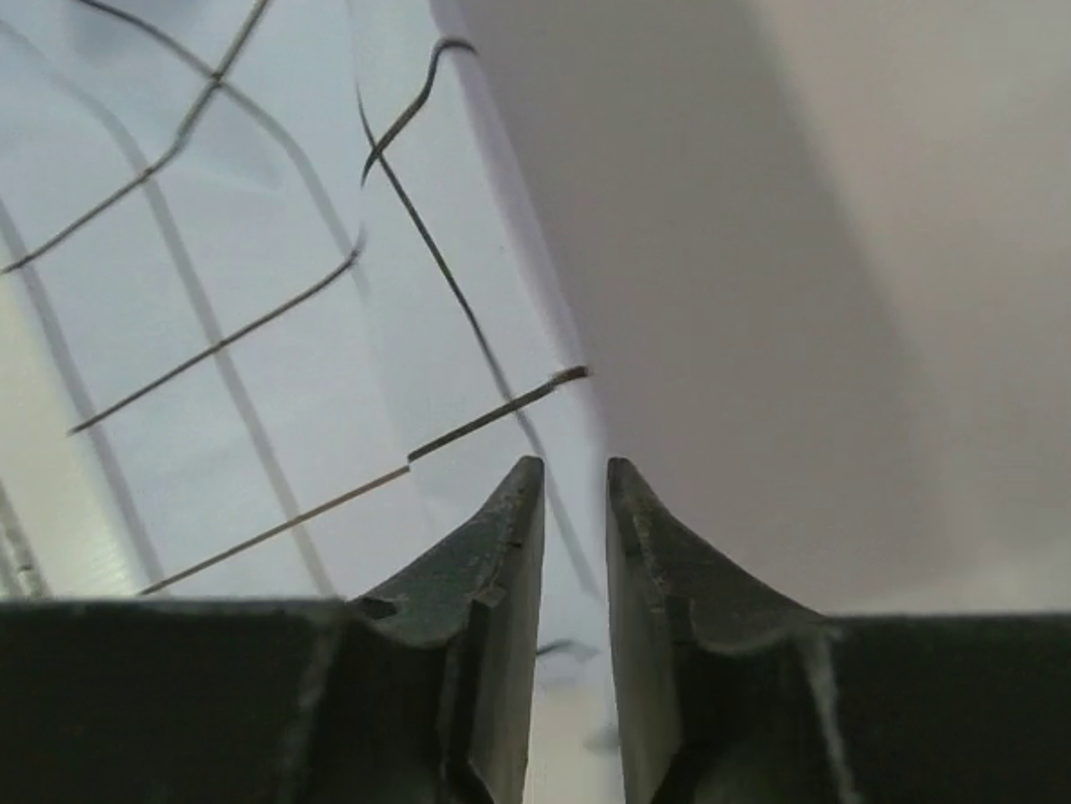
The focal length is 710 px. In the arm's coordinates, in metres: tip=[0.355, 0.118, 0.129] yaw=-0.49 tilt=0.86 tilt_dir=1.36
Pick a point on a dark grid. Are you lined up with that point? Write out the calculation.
Dark grid: pixel (24, 258)
Spot straight below the gripper: (665, 416)
Offset right in the image: about -0.305 m
Offset up in the image: about 0.065 m
Image right, in the arm's axes = (cos(yaw), sin(yaw)) = (cos(-0.49), sin(-0.49)) = (0.882, -0.471)
Image up, in the arm's axes = (-sin(yaw), cos(yaw)) = (0.471, 0.882)
Move = offset right * image right + offset up * image up = -0.305 * (0.882, -0.471) + 0.065 * (0.471, 0.882) = (-0.238, 0.201) m
Goal = tip + move = (0.355, 0.118) + (-0.238, 0.201) = (0.117, 0.319) m
Length of the move = sqrt((-0.238)^2 + 0.201^2) = 0.312 m
Lined up (within 0.02 m)? 0.312 >= 0.02, so no
